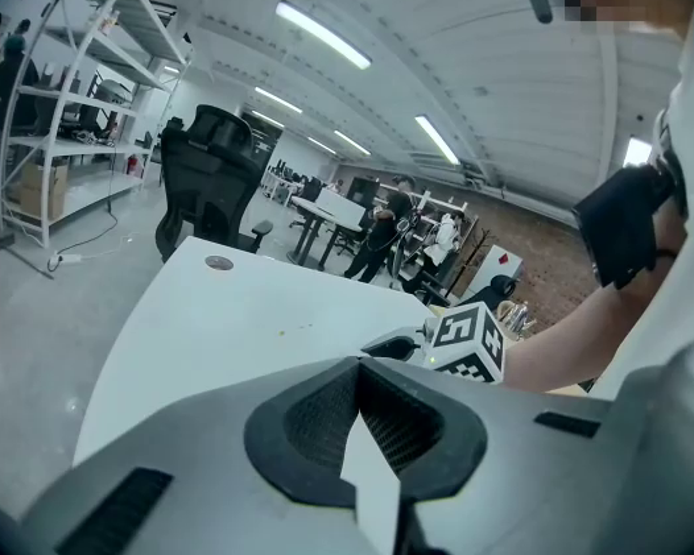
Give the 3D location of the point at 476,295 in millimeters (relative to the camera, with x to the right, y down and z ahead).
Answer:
(1080, 169, 1485)

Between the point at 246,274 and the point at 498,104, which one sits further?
the point at 498,104

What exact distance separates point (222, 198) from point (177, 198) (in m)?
0.239

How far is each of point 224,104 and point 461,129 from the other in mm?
5799

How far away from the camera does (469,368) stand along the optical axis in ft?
0.558

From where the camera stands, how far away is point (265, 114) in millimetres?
4372

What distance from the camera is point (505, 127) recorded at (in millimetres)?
1721

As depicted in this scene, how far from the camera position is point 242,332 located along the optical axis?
0.260m

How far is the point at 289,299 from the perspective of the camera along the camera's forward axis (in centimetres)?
38.6

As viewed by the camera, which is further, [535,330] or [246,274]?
[535,330]

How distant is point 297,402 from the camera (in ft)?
0.214

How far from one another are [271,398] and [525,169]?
12.999ft

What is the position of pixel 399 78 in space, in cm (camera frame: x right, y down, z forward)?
(68.7, -268.3, 189.8)

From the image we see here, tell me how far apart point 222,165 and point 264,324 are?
691 millimetres

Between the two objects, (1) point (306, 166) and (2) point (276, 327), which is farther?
(1) point (306, 166)

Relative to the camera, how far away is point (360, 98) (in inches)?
111.66

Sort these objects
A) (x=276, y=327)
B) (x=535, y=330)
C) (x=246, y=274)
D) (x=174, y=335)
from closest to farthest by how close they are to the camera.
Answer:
(x=174, y=335) < (x=276, y=327) < (x=246, y=274) < (x=535, y=330)

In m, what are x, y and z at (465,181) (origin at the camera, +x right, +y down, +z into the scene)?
(2.481, -2.000, 3.516)

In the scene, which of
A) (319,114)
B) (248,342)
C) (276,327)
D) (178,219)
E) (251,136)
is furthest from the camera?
(319,114)

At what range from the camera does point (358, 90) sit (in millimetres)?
2611

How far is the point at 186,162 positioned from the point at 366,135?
4817 mm

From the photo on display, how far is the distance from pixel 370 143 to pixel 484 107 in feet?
10.757

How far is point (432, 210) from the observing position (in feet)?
13.038
